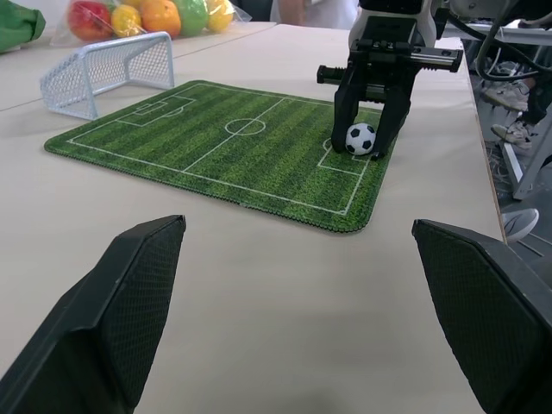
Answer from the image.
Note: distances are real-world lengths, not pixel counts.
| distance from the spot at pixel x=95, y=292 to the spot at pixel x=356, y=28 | 0.272 meters. |
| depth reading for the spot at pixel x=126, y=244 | 0.073 meters. |
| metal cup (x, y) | Not in frame. |
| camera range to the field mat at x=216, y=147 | 0.253 meters. |
